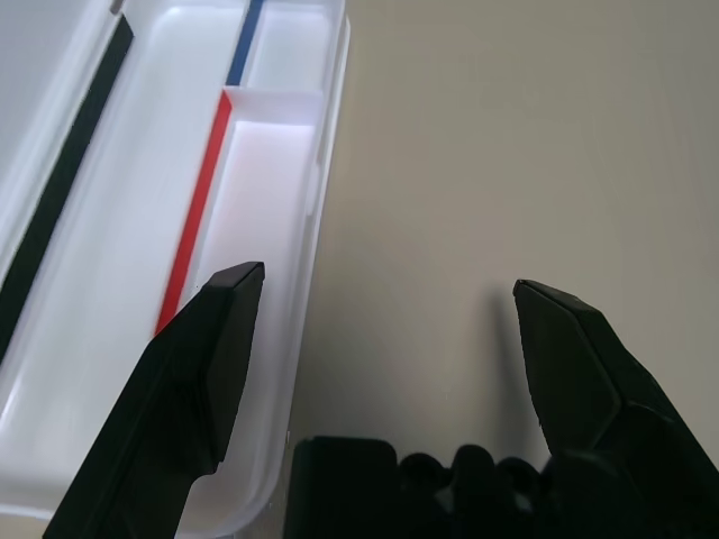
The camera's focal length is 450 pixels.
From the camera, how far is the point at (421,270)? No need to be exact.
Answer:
14 cm
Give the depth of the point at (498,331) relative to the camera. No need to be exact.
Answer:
13 cm
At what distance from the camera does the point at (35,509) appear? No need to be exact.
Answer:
12 cm
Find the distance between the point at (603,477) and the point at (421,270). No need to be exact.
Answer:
9 cm
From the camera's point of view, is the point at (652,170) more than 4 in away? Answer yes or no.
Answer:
yes
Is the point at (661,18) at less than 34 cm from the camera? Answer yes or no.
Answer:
yes
